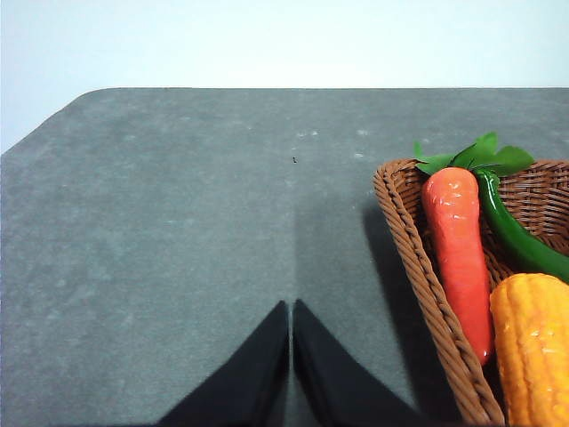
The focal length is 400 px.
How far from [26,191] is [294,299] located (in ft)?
1.014

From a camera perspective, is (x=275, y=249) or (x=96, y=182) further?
(x=96, y=182)

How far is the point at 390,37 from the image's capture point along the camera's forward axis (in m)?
0.685

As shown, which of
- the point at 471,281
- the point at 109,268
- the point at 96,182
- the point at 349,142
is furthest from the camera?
the point at 349,142

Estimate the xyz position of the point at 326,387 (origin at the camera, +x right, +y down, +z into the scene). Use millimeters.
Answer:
(6, 33, 78)

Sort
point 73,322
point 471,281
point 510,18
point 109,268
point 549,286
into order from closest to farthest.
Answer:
point 549,286
point 471,281
point 73,322
point 109,268
point 510,18

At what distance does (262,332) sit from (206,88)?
68.7 centimetres

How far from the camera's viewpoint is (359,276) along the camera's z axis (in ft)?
1.028

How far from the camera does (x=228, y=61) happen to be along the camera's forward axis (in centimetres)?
69.5

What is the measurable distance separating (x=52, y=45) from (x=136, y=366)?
2.110ft

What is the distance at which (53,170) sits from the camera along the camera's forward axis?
451mm

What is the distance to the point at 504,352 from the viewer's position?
0.676ft

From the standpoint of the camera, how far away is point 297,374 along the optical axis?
104mm

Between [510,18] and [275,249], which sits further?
[510,18]

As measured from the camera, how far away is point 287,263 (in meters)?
0.325

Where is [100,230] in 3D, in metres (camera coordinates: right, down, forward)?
(-0.173, 0.016, 0.358)

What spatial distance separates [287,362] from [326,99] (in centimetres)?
62.4

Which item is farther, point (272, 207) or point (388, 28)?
point (388, 28)

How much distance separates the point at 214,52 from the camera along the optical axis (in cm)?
68.5

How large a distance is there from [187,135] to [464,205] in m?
0.382

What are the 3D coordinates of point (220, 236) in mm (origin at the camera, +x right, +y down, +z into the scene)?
(-67, 20, 354)

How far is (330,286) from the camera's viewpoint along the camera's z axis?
0.996ft

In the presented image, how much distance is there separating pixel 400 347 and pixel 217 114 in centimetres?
46.4
